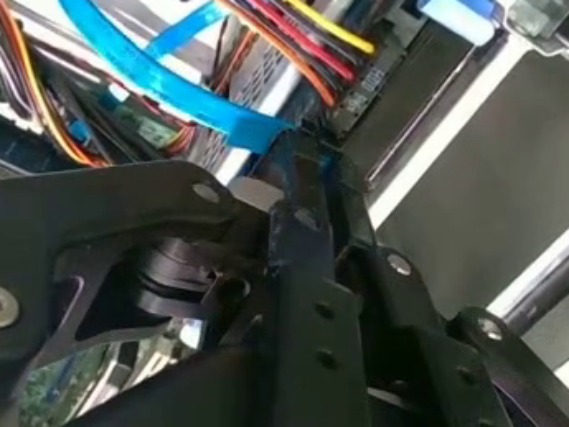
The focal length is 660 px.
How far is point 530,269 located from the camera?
17.1cm

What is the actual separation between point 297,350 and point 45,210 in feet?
0.126

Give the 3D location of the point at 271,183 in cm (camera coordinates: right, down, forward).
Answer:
(-0.3, -0.6, 13.9)

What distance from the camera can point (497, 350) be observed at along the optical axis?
11.3 centimetres

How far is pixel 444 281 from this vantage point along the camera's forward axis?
0.756 feet

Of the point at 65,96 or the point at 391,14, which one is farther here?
the point at 65,96

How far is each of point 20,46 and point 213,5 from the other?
0.072 metres

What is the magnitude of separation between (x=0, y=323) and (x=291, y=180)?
74mm

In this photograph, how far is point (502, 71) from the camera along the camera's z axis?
154 millimetres

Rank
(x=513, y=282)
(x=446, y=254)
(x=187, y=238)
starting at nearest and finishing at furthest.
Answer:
(x=187, y=238)
(x=513, y=282)
(x=446, y=254)

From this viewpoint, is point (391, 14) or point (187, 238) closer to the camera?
point (187, 238)

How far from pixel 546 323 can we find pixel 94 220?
12.8 cm

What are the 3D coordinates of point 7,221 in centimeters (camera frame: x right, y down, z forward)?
(-3.5, 0.1, 8.2)

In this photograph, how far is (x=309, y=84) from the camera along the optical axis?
161 mm

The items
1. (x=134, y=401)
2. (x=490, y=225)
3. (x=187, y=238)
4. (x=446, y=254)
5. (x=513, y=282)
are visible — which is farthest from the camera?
(x=446, y=254)

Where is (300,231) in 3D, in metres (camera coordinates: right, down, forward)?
(0.003, 0.003, 0.115)

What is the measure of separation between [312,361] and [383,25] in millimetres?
94

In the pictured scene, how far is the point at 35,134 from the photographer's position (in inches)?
11.75

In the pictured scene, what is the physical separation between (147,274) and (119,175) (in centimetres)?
1.7

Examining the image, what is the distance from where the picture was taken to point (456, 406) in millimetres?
86

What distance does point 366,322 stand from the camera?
0.382 feet

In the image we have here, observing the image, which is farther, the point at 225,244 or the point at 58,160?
the point at 58,160

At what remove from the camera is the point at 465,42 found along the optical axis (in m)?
0.152
